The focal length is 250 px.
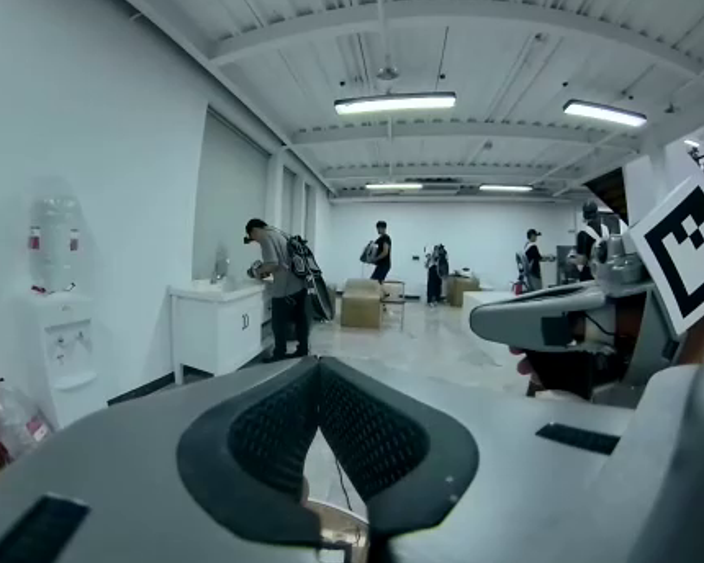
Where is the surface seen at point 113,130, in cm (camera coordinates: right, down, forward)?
(-152.1, -94.9, 97.5)

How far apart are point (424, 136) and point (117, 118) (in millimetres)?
3655

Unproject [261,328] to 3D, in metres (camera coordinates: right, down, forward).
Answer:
(-0.895, 0.485, 2.379)

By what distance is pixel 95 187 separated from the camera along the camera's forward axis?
96.1 centimetres

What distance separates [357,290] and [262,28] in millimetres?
3898

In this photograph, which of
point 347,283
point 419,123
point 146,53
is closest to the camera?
point 146,53

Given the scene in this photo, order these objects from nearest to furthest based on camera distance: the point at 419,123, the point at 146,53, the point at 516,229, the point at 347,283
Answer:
the point at 146,53, the point at 419,123, the point at 347,283, the point at 516,229

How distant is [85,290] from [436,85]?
3.79 metres

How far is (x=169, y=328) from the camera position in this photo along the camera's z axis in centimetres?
172.8

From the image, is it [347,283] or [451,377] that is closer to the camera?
[451,377]

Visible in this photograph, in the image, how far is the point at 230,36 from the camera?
4.578 feet

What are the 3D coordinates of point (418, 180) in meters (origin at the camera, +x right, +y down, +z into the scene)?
(1.565, -2.262, 5.376)

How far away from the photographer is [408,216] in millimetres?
5767

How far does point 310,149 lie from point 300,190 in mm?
877

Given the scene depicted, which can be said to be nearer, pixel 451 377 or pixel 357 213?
pixel 451 377

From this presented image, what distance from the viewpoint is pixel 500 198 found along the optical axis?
5532mm

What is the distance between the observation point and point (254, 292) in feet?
7.00

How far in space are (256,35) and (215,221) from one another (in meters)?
1.91

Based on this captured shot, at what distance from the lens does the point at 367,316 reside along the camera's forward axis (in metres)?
4.17

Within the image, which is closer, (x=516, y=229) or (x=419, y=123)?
(x=419, y=123)

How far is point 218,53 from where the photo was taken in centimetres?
143.5

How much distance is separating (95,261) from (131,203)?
477mm

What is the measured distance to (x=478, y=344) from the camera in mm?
3420
